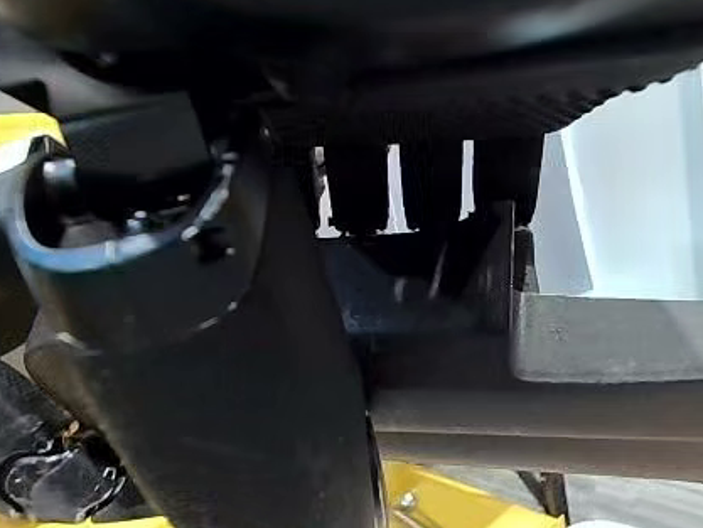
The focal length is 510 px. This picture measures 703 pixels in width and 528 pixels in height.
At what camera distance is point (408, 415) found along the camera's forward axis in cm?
8.3

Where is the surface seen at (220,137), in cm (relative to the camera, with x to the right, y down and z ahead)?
(-1.5, -1.5, 5.9)

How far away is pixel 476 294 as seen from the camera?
92 mm

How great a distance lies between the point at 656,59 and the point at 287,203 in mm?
45

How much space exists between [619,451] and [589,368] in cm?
1.9

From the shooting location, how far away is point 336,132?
70 millimetres

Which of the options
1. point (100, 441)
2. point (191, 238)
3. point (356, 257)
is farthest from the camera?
point (100, 441)

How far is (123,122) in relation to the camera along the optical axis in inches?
2.25

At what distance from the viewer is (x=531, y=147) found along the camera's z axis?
0.096 m

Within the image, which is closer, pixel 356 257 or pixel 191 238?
pixel 191 238

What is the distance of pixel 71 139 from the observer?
5.9cm

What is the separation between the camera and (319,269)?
0.067m

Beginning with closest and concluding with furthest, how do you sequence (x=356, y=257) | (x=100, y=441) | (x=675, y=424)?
(x=675, y=424)
(x=356, y=257)
(x=100, y=441)

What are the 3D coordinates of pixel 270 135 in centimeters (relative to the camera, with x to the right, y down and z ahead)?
(-1.0, -1.6, 6.4)

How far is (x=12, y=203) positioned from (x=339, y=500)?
0.192 ft

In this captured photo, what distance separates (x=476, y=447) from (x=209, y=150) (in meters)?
0.067

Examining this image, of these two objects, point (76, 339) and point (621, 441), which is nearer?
point (76, 339)

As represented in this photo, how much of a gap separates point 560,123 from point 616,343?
0.038 metres

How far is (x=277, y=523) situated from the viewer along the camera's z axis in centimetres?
7.2

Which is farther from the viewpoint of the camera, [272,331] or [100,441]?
[100,441]

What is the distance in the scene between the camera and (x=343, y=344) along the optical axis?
71 mm

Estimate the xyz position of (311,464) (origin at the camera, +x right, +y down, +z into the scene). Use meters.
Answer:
(-0.005, 0.027, 0.069)

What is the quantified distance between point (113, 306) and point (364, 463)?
0.141 ft
